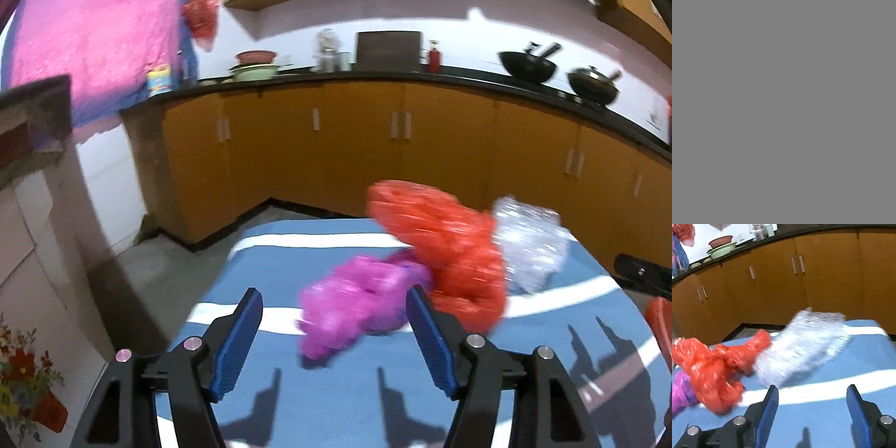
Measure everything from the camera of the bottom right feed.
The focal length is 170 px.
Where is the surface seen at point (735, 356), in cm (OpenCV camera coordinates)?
(-8.2, 3.3, 26.7)

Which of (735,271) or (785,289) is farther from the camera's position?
(735,271)

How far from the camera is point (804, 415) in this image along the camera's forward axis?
195 millimetres

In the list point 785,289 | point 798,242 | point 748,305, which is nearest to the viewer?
point 798,242

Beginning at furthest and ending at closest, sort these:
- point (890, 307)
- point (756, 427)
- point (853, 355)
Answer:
point (890, 307), point (853, 355), point (756, 427)

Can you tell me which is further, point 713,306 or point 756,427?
point 713,306

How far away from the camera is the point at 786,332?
0.32m

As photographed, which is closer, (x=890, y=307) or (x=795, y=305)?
(x=890, y=307)

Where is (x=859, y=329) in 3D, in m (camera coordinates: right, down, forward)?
(0.152, -0.014, 0.308)

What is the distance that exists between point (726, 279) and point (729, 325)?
1.401ft

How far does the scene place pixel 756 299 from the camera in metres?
1.34

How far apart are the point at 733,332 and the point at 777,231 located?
1083 mm

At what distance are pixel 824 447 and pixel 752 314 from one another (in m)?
1.41

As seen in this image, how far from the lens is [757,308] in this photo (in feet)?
4.59

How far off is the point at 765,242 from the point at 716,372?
1044 mm

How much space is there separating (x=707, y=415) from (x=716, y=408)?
53 millimetres

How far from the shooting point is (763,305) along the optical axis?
1.34 meters

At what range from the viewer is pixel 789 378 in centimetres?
25.8

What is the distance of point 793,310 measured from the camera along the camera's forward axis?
1.21 metres

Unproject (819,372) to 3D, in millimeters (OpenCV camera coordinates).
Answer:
(55, 58, 249)

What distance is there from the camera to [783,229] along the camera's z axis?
4.387 feet

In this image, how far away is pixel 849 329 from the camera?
320 millimetres

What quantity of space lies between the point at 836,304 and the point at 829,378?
2.810 feet
